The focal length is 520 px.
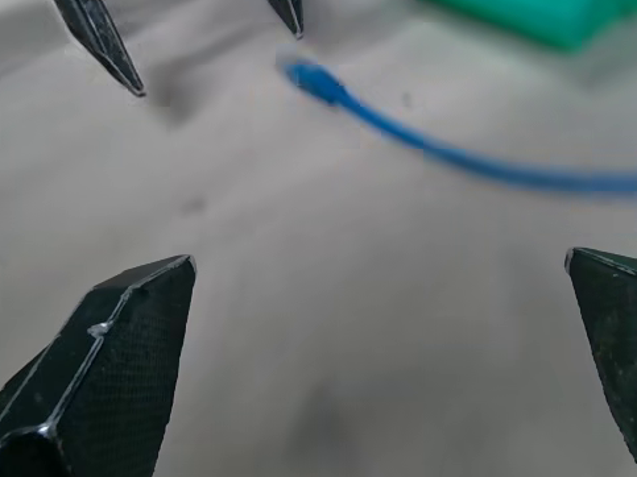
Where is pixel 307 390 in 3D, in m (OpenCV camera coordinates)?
(-0.002, 0.036, 0.126)

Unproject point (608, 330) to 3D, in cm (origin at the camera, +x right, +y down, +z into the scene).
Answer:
(4.8, 1.5, 8.6)

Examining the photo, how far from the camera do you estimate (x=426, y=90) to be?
19.6cm

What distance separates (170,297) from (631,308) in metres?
0.074

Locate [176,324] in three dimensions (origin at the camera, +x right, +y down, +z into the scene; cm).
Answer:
(-2.5, 1.5, 9.2)

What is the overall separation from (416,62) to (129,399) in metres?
0.178

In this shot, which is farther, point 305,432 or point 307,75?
point 307,75

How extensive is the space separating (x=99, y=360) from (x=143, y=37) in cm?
23.6

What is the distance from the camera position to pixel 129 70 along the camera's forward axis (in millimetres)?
215

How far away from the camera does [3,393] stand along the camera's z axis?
0.063 m

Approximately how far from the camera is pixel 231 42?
0.796 feet

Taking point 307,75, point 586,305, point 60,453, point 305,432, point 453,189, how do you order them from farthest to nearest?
point 307,75
point 453,189
point 305,432
point 586,305
point 60,453

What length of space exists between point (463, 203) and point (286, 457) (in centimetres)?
8.8

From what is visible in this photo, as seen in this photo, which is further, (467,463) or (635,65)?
(635,65)

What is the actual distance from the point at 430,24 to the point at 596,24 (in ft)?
0.221

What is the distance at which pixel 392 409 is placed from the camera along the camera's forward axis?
121mm

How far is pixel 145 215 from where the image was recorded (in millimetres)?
179

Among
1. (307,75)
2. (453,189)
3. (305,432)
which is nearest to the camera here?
(305,432)

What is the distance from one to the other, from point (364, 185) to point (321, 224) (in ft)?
0.070

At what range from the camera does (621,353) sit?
0.269 feet

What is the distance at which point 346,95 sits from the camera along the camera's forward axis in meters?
0.204

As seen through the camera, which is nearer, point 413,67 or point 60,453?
point 60,453

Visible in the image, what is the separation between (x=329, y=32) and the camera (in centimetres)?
23.5
